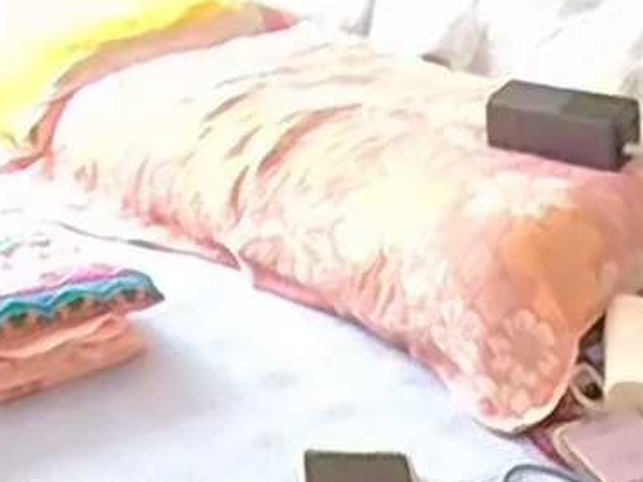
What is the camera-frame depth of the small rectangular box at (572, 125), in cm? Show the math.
Opposite edges: (485, 113), (640, 137)
True size across the view ≈ 13.8 cm
Size in the image = √((640 − 485)² + (137 − 113)²) = 157 px
Focal length ≈ 1300 px
Distance = focal length × true size ÷ size in the image = 1300 × 13.8 ÷ 157 = 114.3 cm
